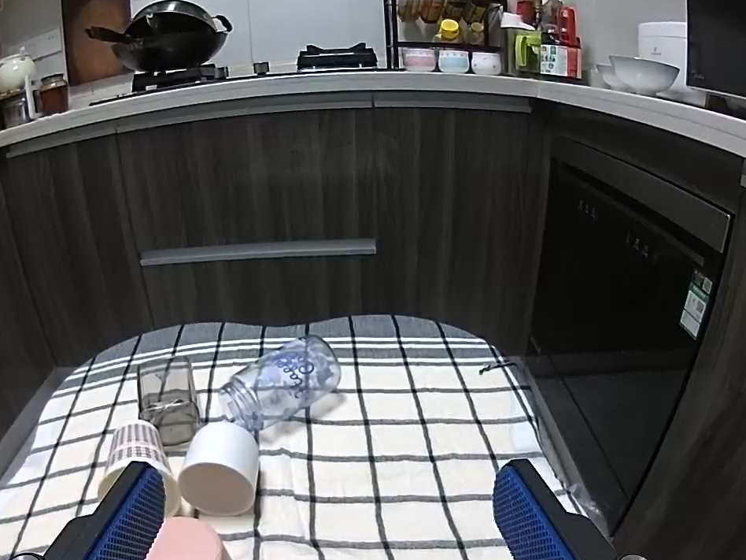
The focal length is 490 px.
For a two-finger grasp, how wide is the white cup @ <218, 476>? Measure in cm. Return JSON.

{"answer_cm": 6.3}

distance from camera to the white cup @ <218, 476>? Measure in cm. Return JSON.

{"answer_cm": 38.4}

